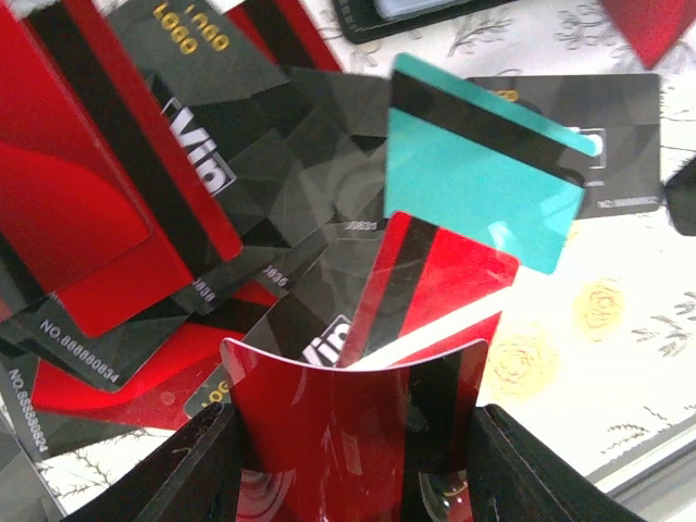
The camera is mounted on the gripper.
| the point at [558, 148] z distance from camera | 17.5 centimetres |
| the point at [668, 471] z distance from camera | 20.7 centimetres |
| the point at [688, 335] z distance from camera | 20.0 centimetres |
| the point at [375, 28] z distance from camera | 15.1 centimetres |
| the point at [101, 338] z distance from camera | 14.2 centimetres |
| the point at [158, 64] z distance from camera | 13.8 centimetres |
